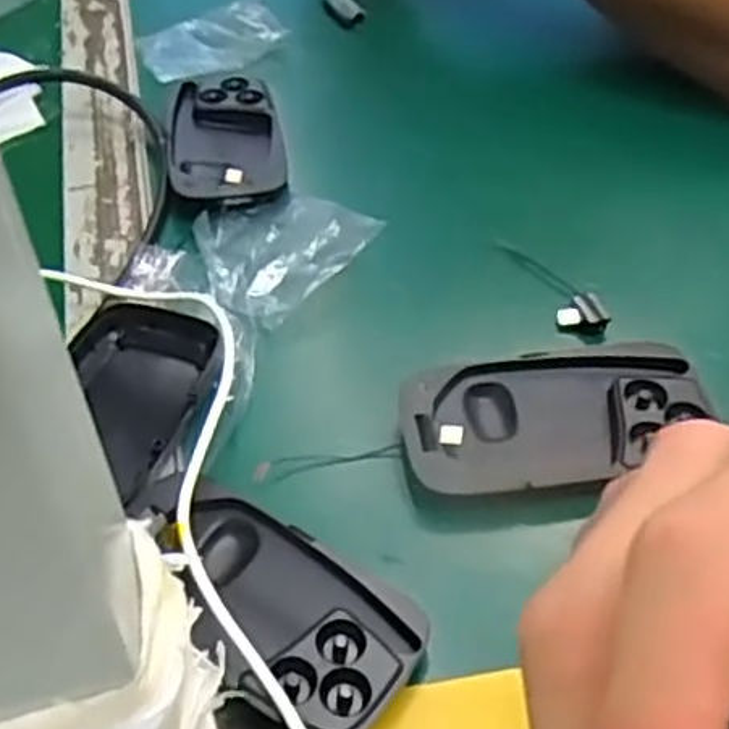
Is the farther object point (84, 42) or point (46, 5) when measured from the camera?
point (46, 5)

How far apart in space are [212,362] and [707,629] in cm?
26.3

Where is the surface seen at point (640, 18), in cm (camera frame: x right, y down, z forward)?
(13.4, -16.9, 49.7)

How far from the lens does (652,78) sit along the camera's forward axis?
0.536m

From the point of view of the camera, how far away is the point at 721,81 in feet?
1.588

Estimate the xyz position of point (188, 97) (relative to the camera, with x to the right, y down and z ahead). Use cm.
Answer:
(-9.3, -13.9, 50.4)

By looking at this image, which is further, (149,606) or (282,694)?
(282,694)

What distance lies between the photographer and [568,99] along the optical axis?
553 mm

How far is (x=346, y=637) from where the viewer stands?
0.937 ft

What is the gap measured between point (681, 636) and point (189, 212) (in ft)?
1.122

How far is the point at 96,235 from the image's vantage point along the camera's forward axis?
443 mm

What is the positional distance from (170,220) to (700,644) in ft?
1.137

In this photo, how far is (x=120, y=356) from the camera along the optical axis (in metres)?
0.380

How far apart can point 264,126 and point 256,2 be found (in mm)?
118

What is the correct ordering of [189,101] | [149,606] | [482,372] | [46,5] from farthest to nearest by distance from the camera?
[46,5] → [189,101] → [482,372] → [149,606]

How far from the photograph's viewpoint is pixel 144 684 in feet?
0.580

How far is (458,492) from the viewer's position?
1.063 feet

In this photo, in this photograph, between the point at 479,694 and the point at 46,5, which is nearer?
the point at 479,694

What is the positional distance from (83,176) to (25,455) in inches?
14.96

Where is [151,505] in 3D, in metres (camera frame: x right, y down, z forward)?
(-0.072, 0.047, 0.317)

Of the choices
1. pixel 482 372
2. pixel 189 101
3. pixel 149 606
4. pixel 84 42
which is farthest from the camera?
pixel 84 42

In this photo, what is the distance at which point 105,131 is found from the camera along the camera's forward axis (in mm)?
501
